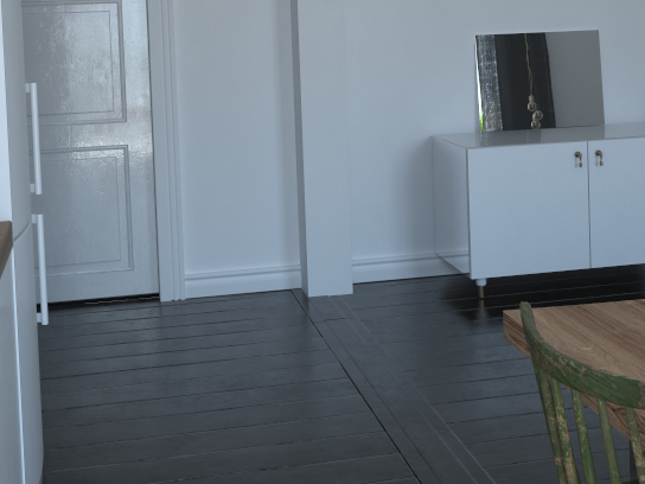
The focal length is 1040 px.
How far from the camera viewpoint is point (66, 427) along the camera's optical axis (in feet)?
12.4

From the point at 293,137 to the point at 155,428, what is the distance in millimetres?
1942

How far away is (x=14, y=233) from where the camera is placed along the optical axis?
2.89 metres

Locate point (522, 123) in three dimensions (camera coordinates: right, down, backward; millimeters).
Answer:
(1043, -610, -5429)

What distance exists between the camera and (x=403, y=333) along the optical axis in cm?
464

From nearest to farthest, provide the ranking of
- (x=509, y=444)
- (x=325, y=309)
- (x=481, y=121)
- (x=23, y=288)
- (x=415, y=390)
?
(x=23, y=288)
(x=509, y=444)
(x=415, y=390)
(x=325, y=309)
(x=481, y=121)

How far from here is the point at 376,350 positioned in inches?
175

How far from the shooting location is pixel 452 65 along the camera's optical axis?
5336mm

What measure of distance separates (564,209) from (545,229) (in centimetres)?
13

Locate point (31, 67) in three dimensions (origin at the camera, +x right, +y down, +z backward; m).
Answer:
(-1.40, -0.83, -4.96)

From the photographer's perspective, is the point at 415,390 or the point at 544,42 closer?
the point at 415,390

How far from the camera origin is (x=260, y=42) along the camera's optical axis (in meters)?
5.11

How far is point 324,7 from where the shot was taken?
494 centimetres

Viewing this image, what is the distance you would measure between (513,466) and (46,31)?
3.00 meters

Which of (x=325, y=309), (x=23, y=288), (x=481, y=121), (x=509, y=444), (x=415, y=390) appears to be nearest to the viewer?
(x=23, y=288)

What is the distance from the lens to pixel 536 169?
495cm

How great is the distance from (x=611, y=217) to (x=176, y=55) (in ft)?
7.37

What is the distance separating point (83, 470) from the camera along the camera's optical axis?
3.44 metres

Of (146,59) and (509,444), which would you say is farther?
(146,59)

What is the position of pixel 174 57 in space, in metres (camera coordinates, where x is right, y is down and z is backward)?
(-0.72, -0.89, -5.01)

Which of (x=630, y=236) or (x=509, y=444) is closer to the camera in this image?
(x=509, y=444)

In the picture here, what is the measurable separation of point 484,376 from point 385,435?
651mm

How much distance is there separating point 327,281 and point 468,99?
46.9 inches
